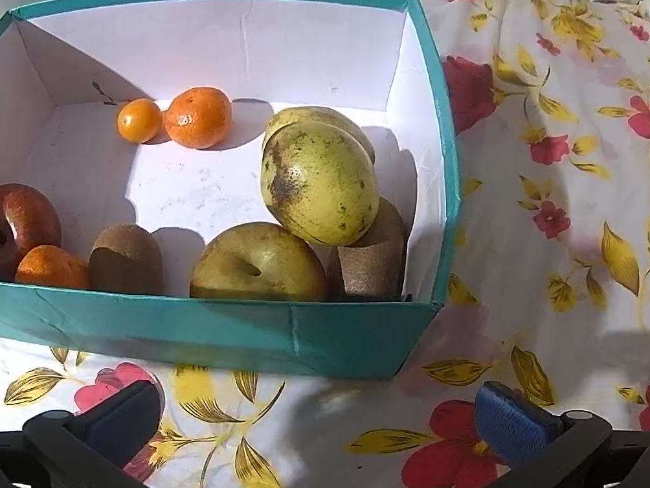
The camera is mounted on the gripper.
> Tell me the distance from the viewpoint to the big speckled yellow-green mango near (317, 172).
212 mm
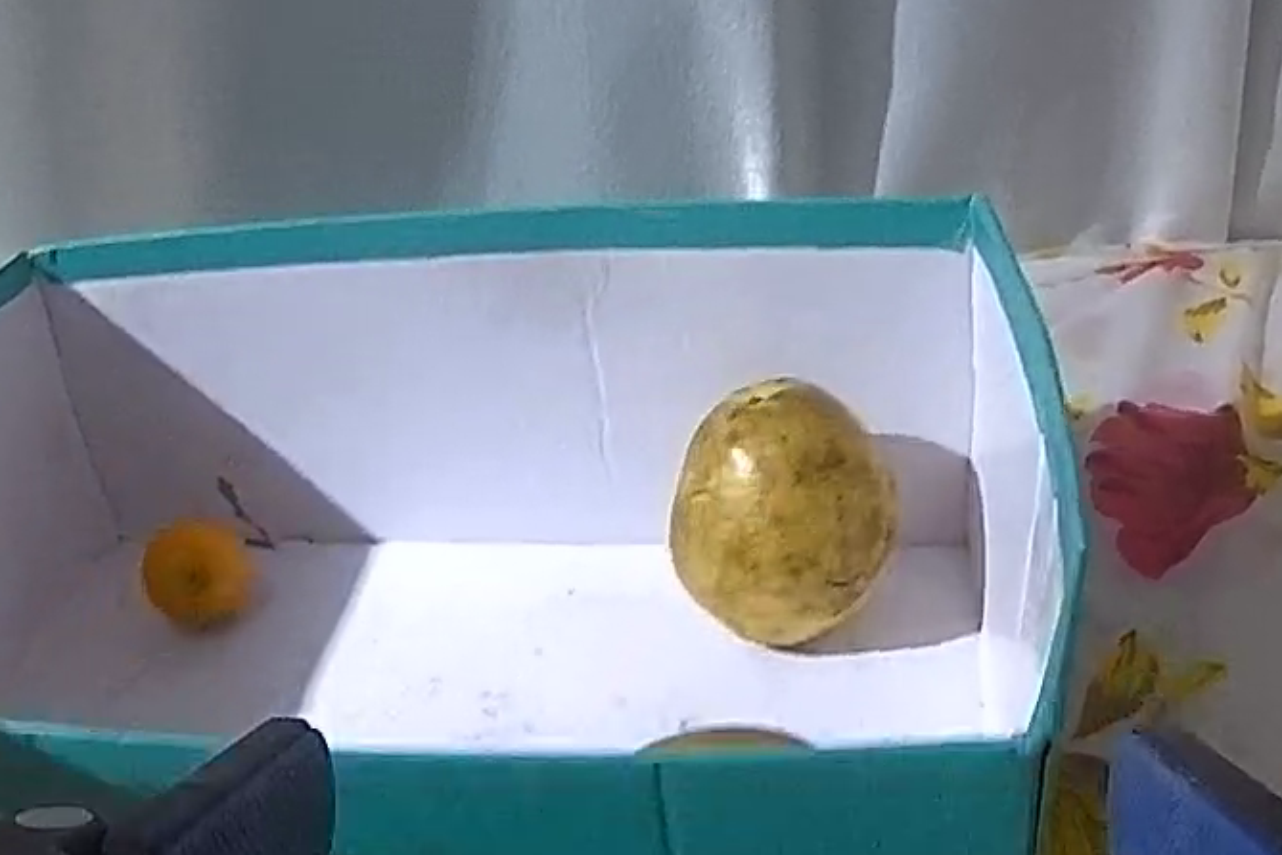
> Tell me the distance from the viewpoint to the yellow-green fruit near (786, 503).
335 mm
